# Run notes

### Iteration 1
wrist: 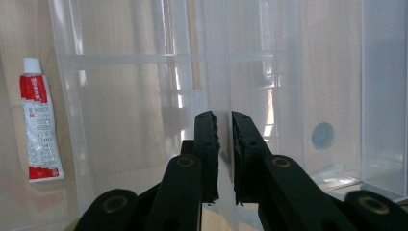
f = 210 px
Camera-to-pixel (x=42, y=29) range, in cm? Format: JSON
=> {"estimate_cm": 23.0}
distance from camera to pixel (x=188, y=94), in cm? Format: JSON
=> {"estimate_cm": 28.2}
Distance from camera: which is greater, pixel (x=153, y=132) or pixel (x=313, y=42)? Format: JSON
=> {"estimate": "pixel (x=313, y=42)"}

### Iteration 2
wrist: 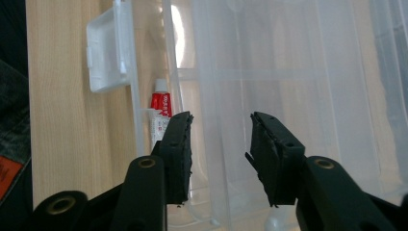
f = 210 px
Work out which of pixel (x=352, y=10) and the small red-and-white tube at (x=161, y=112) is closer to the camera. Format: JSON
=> {"estimate": "small red-and-white tube at (x=161, y=112)"}
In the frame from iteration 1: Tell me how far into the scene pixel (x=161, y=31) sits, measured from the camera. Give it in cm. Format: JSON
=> {"estimate_cm": 26.7}
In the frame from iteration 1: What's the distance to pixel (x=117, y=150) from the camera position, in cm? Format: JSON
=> {"estimate_cm": 26.1}
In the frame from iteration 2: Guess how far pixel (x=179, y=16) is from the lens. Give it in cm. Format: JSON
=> {"estimate_cm": 28.6}
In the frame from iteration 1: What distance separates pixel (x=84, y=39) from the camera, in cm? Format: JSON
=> {"estimate_cm": 24.1}
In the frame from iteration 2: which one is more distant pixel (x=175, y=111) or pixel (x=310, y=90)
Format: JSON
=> {"estimate": "pixel (x=310, y=90)"}
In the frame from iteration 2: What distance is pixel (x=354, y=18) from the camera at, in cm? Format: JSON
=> {"estimate_cm": 35.0}
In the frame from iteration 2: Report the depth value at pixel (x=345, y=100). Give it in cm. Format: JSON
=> {"estimate_cm": 34.5}
